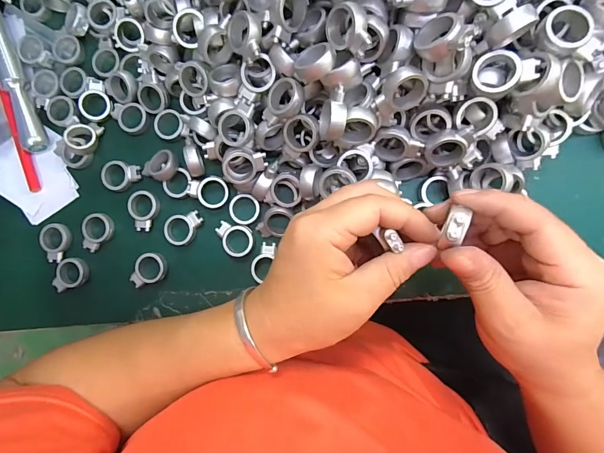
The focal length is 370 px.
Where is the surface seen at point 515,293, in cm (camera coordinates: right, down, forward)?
(11.1, 3.5, 20.4)

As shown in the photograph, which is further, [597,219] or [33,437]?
[597,219]

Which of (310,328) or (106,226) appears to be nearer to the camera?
(310,328)

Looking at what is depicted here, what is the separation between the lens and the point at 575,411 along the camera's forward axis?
219mm

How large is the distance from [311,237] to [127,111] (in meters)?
0.218

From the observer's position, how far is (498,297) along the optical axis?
0.667 ft

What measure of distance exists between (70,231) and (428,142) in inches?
12.02

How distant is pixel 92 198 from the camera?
1.022ft

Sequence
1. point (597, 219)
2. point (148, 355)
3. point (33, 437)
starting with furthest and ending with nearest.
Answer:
point (597, 219) > point (148, 355) > point (33, 437)

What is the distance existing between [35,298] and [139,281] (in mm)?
104

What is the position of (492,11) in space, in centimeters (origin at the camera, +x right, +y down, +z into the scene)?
(10.9, -12.5, 22.5)

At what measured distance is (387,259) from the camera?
20.5cm

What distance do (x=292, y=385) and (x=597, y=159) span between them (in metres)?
0.275

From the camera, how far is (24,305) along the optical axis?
30.8 cm

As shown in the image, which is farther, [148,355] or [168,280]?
[168,280]

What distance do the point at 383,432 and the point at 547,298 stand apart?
0.363 feet

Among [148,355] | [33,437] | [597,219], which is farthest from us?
[597,219]

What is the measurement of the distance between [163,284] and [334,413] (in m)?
0.182

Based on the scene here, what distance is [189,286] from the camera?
310 millimetres

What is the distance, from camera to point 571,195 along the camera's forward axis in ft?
0.970

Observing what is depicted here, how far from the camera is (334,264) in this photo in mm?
196

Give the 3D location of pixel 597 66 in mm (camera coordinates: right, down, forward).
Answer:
(188, -103, 254)

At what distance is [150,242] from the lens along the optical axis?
1.020ft
